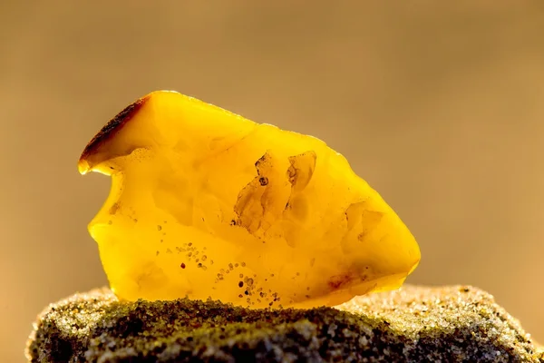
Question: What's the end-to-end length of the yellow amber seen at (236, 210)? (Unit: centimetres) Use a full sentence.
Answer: The estimate for the length of the yellow amber seen at (236, 210) is 3.0 cm.

